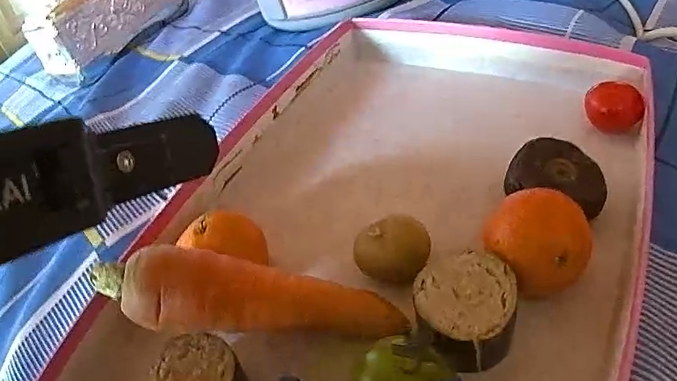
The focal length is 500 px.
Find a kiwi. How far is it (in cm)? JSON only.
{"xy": [392, 249], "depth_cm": 18.0}
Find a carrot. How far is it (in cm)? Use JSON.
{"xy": [259, 297], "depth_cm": 16.0}
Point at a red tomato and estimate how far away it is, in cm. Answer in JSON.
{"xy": [615, 106], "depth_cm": 21.0}
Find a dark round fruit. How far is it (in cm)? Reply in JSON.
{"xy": [557, 176], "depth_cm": 18.4}
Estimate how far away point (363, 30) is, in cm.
28.8
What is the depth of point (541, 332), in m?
0.167
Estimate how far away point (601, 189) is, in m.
0.181
